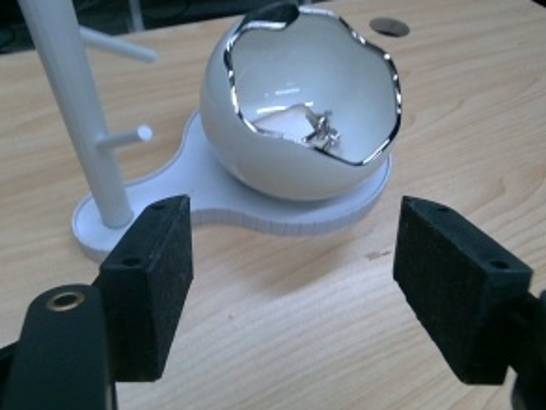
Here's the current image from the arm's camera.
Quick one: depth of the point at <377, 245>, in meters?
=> 0.290 meters
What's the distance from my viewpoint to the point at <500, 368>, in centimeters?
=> 7.5 centimeters
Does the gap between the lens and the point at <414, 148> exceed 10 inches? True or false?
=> true
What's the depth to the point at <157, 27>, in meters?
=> 1.776 meters
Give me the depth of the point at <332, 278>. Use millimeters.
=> 270 millimeters
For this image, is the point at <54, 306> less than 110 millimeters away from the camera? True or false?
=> true
